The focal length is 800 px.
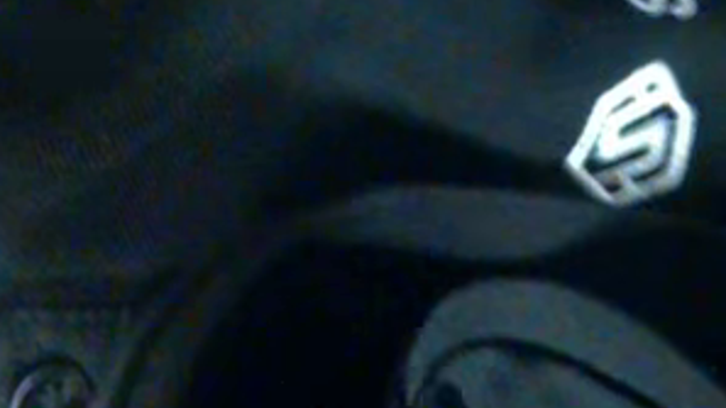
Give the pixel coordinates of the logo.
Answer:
(634, 142)

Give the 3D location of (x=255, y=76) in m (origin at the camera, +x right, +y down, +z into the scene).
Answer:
(-0.016, -0.019, 0.118)

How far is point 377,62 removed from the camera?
12.1 cm

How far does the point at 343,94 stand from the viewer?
0.122 m

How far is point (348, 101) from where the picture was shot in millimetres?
122

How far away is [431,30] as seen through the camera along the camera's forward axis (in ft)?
0.393

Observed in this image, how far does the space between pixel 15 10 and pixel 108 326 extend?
0.048 m

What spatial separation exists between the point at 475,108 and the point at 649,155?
0.095 ft

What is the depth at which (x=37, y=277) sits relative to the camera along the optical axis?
118 mm

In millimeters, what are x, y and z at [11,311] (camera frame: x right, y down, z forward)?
(-50, 15, 118)

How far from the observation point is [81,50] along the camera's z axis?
0.383ft

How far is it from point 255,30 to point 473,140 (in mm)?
37

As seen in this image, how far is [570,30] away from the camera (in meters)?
0.119

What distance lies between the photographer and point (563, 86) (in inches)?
4.76
